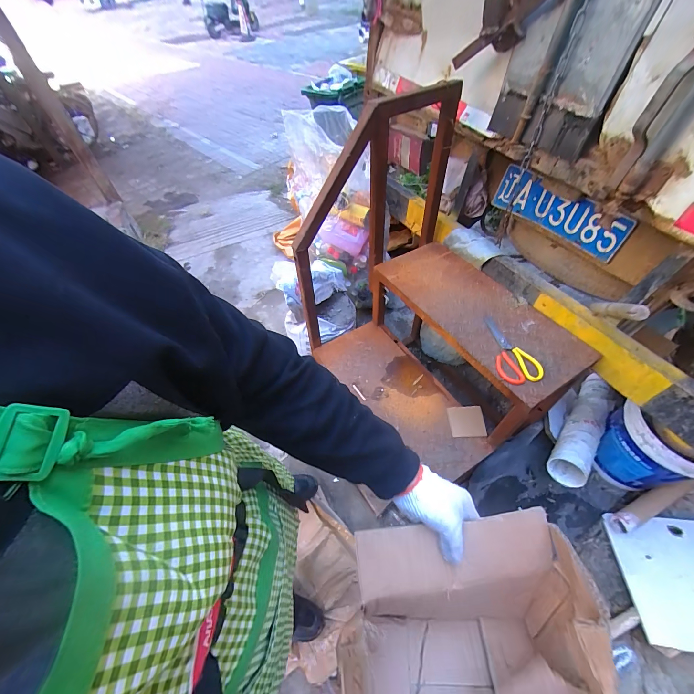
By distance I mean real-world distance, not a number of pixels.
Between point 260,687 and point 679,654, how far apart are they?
53.72 inches

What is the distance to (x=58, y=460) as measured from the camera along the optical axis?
0.456ft

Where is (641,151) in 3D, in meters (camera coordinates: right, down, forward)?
(0.618, -0.411, 0.661)

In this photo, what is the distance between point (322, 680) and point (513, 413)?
3.269 feet

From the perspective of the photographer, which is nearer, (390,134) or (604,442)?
(604,442)

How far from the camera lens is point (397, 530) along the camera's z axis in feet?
1.34

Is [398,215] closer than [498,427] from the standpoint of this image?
No

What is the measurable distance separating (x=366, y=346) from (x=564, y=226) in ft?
2.60

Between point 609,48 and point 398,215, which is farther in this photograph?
point 398,215

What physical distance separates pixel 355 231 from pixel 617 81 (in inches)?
36.69

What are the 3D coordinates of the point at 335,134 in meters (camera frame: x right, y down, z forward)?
(-0.055, -1.040, 1.546)

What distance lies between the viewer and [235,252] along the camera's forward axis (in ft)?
8.29

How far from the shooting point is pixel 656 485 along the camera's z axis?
3.809ft

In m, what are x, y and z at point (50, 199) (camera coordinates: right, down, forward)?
(-0.154, -0.077, 0.164)

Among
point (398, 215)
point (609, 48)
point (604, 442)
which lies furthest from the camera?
point (398, 215)

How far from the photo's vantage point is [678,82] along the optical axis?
0.57 meters

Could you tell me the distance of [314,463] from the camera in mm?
386

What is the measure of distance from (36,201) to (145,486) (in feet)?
0.53

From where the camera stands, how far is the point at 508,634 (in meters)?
0.46

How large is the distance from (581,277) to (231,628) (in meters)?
1.35

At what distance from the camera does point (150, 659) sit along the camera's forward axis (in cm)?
14.4

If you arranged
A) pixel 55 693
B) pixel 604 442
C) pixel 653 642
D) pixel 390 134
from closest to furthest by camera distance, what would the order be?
pixel 55 693 < pixel 653 642 < pixel 604 442 < pixel 390 134

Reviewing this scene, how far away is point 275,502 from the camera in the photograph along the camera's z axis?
0.42 metres
